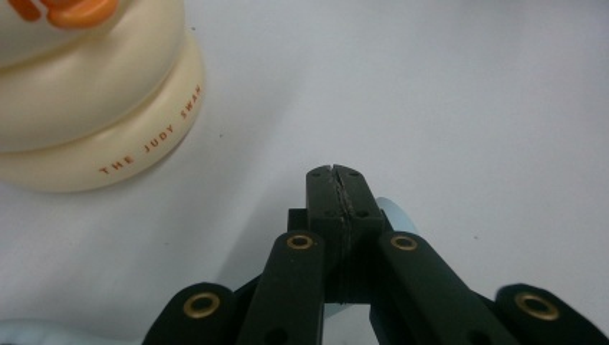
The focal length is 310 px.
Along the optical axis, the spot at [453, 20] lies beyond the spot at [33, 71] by 119 millimetres.
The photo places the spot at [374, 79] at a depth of 176 millimetres.
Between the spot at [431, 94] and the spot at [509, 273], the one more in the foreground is the spot at [509, 273].
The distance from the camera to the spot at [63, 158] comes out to 110 millimetres.
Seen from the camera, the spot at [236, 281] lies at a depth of 125 millimetres.
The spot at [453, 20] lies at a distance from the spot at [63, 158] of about 224 millimetres.
